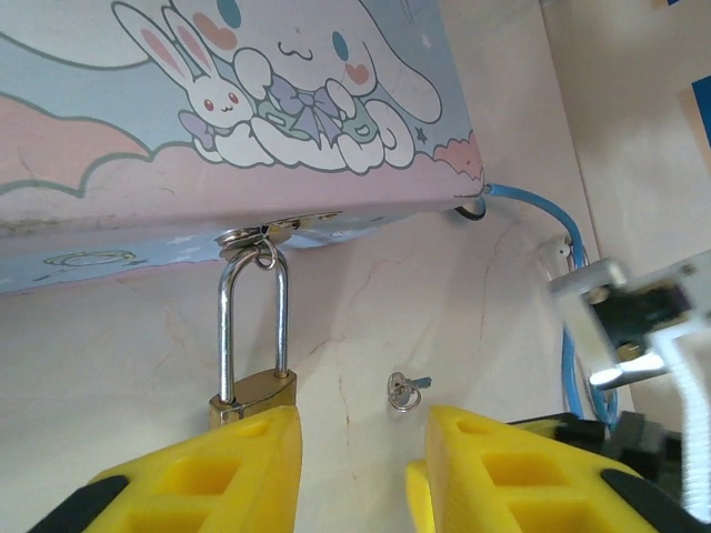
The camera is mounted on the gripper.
Suppose the frame were flipped horizontally; would the padlock @ (253, 391) then be leftward of the key @ (402, 391)?
A. no
B. yes
A.

Would a robot be mistaken if it reported that the padlock @ (253, 391) appears left of the key @ (402, 391) in the camera image?
A. yes
B. no
B.

Suppose someone insists the key @ (402, 391) is not closer to the camera than the padlock @ (253, 391). Are they right or wrong?
A. right
B. wrong
A.

